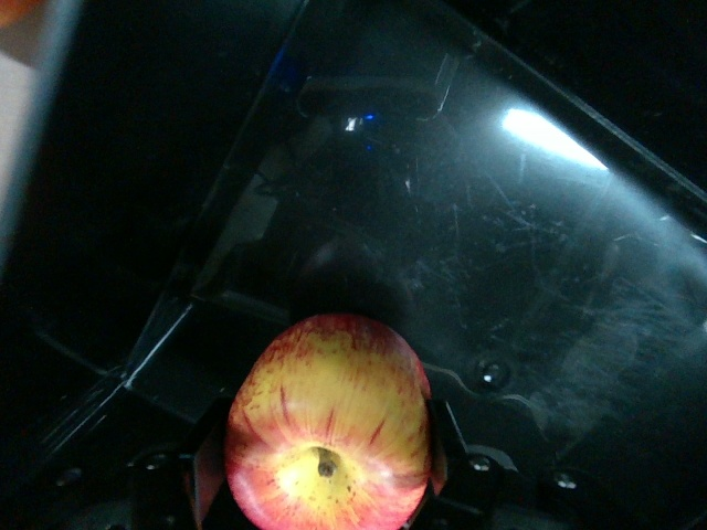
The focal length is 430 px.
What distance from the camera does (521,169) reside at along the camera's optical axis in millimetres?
165

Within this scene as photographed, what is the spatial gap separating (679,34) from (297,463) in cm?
18.8

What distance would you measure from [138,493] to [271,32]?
13.7cm

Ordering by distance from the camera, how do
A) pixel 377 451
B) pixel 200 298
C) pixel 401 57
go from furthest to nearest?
pixel 200 298 → pixel 401 57 → pixel 377 451

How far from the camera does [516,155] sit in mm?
163

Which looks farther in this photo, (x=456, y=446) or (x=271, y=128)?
(x=271, y=128)

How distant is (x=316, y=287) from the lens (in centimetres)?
18.8

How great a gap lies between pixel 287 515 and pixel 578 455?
157 mm

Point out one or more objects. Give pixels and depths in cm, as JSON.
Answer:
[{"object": "red-and-yellow streaked apple", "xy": [328, 432], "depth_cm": 12.3}, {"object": "glossy box floor", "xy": [497, 253], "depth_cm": 17.8}]

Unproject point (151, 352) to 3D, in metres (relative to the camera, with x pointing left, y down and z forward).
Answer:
(0.099, 0.040, 0.206)

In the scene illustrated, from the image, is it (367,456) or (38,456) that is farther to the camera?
(38,456)

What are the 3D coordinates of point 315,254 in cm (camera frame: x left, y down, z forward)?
(1.8, -0.6, 18.3)

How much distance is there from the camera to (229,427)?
136 mm

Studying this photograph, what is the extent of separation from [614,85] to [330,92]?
10.2 cm

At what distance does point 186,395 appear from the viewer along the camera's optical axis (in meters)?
0.215

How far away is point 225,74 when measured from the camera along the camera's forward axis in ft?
0.415

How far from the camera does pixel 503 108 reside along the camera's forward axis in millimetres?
157

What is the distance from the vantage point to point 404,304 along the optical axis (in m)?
0.188
